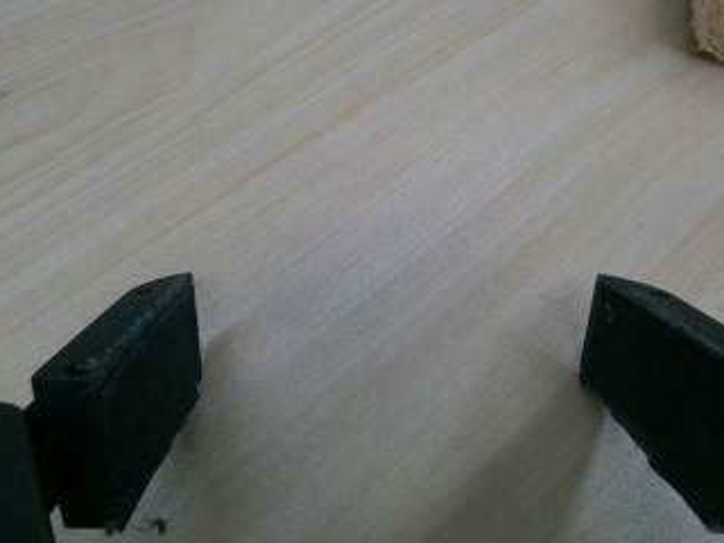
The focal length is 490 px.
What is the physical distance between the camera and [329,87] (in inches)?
5.70

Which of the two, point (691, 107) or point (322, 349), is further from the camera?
point (691, 107)

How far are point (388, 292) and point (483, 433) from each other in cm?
3.6

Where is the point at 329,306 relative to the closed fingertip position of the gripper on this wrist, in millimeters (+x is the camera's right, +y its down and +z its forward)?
(-14, 0, -2)

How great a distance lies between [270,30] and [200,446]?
12.7 centimetres

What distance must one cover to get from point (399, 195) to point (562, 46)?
79mm

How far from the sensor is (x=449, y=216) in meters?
0.124

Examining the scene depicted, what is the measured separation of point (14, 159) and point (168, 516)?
0.104m

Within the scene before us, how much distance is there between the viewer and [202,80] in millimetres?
145

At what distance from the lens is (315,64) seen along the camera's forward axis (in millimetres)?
149

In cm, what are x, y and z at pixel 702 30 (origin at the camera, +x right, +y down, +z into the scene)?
(9.8, -7.0, 14.3)

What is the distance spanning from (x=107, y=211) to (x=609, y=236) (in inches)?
4.96

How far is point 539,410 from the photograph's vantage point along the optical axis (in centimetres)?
10.3

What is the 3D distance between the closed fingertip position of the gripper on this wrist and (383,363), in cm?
1.4

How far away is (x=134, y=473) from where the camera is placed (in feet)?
0.222

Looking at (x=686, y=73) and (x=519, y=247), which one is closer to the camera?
(x=519, y=247)

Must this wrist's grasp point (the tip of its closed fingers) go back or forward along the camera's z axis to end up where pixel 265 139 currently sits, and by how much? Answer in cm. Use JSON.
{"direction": "forward", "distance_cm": 2.1}

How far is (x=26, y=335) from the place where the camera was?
0.107 meters

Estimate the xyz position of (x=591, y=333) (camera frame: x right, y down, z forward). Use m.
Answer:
(0.042, 0.011, 0.091)

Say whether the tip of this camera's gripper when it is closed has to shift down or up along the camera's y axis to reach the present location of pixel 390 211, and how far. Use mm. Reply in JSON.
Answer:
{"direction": "up", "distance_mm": 23}

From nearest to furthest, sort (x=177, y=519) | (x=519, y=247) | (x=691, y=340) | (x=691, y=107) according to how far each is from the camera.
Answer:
(x=691, y=340)
(x=177, y=519)
(x=519, y=247)
(x=691, y=107)

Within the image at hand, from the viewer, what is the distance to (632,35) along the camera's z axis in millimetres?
159

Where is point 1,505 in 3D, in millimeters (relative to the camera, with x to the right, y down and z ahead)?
(-36, 23, 47)

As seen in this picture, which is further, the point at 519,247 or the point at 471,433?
the point at 519,247

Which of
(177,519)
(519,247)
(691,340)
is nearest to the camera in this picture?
(691,340)

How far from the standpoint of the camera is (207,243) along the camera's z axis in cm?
11.9

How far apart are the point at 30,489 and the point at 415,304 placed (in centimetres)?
8.0
